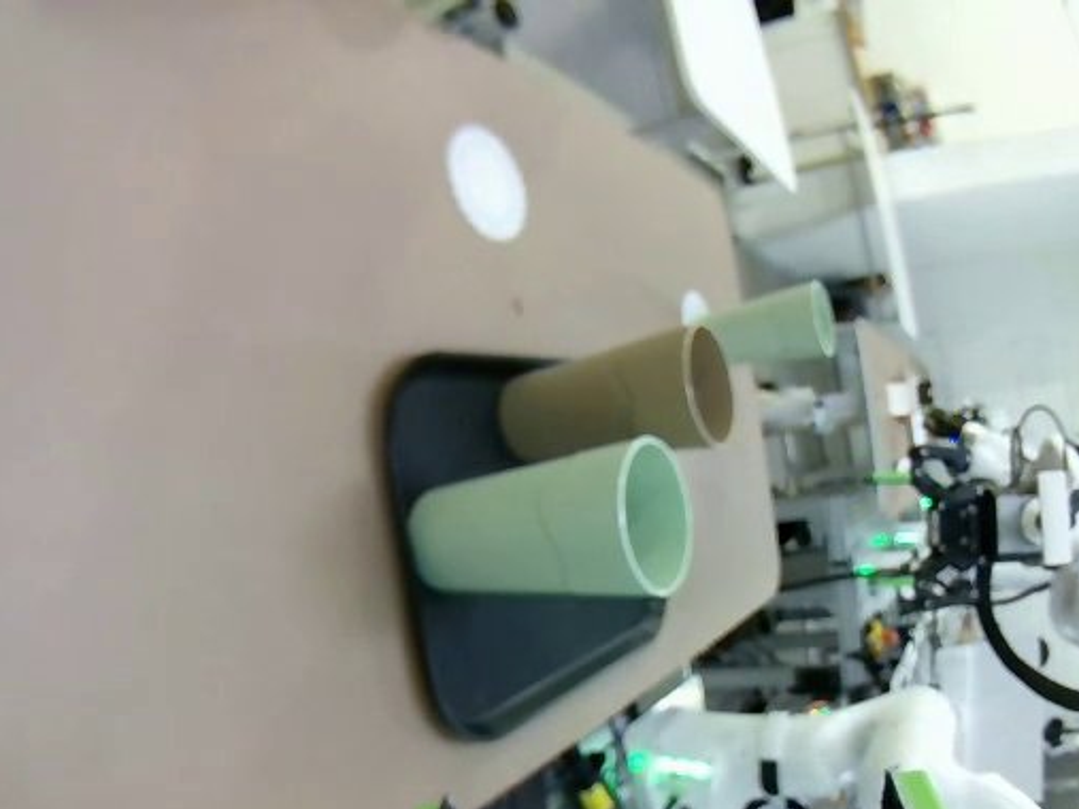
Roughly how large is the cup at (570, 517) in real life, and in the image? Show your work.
True size ≈ 17.2 cm
Opposite edges: (409, 517), (690, 517)
Size in pixels = 690 - 409 = 281 px
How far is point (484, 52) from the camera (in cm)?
58.3
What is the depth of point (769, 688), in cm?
263.6
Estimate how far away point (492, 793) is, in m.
0.519
